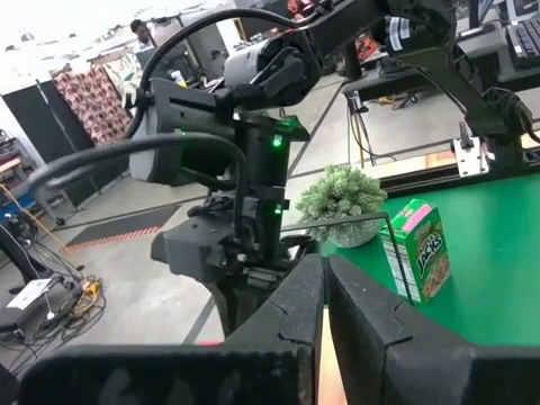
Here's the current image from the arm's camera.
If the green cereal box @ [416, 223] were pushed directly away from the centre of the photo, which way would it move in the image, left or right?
right
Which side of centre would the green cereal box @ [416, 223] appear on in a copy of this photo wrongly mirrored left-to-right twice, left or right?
right
